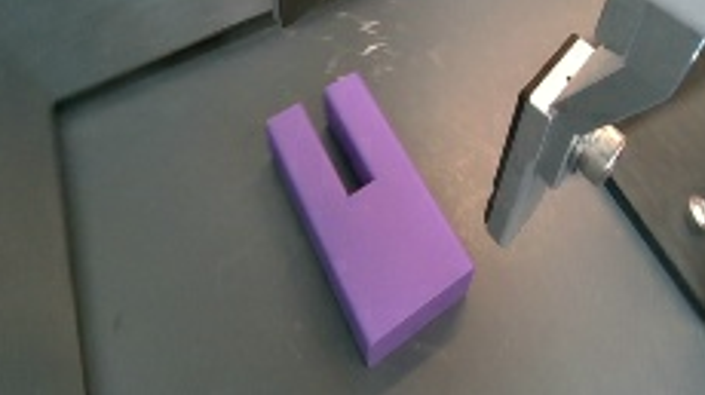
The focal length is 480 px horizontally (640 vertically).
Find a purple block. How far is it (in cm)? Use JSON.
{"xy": [390, 258], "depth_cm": 20.4}
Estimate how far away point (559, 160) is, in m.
0.11
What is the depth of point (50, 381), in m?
0.18
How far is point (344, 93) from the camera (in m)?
0.24
